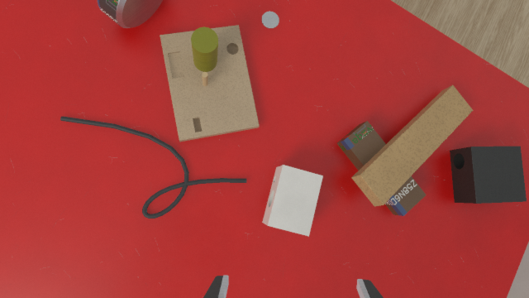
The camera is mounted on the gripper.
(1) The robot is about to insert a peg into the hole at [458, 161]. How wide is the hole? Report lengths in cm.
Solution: 2.1cm
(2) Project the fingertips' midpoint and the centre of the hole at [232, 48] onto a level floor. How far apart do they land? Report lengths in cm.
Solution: 21.8cm
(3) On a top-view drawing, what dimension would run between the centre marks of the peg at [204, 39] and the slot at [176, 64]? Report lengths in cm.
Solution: 3.6cm
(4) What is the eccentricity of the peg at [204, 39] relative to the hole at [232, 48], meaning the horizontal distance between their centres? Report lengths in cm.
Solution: 3.8cm
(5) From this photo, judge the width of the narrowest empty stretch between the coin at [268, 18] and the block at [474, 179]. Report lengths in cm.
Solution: 29.1cm
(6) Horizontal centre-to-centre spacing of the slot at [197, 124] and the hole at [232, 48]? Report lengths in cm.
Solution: 10.7cm
